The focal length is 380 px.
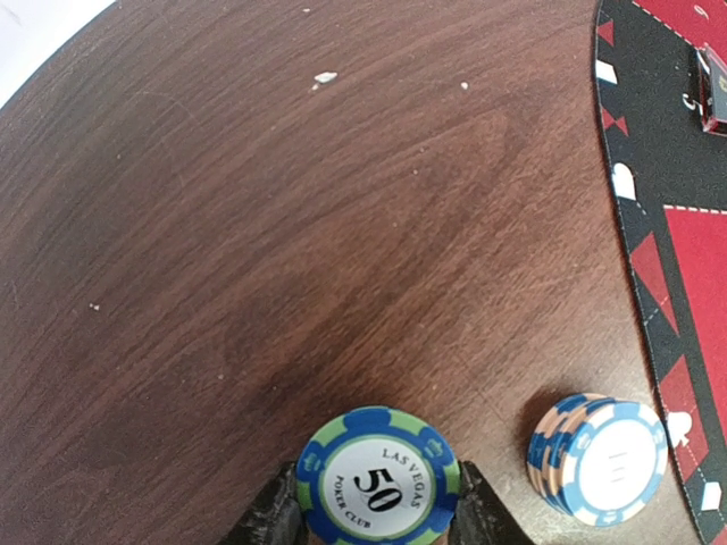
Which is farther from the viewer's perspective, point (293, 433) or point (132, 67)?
point (132, 67)

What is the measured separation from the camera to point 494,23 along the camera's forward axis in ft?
0.464

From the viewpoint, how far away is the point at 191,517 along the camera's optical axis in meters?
0.105

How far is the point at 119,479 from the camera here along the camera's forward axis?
0.108 meters

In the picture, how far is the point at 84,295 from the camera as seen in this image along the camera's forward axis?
0.400 ft

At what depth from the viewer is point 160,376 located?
0.379 ft

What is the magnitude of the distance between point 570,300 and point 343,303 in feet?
0.246

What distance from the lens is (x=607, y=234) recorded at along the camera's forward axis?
4.74 inches

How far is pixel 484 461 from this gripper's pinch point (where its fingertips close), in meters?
0.036

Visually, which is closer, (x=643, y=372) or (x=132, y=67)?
(x=643, y=372)

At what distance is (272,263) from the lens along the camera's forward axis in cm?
12.2

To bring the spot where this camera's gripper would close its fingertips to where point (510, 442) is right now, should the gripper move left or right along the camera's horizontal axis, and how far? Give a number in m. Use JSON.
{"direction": "right", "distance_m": 0.042}

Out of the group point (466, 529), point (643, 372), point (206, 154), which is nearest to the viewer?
point (466, 529)

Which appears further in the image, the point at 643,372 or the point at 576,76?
the point at 576,76

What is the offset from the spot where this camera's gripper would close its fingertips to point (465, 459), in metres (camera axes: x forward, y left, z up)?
(0.015, -0.027, -0.001)

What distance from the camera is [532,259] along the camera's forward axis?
119 millimetres

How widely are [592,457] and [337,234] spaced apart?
0.343 feet

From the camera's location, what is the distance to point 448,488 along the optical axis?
0.268ft

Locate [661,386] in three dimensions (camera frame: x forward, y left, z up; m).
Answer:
(0.107, -0.102, -0.037)

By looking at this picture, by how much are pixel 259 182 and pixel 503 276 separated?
0.293ft

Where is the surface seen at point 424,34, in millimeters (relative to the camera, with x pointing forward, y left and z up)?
(140, -22, 107)

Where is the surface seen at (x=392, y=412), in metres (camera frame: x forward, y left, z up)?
(0.087, -0.004, -0.030)

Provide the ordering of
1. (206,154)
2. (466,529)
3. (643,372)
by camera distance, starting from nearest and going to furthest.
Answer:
(466,529) < (643,372) < (206,154)

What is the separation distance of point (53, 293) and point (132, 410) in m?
0.065

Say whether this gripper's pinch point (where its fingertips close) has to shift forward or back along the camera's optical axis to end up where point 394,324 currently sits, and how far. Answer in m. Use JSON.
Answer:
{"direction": "forward", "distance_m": 0.024}

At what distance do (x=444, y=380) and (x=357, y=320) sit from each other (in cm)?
3.3

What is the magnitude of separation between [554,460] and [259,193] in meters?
0.128
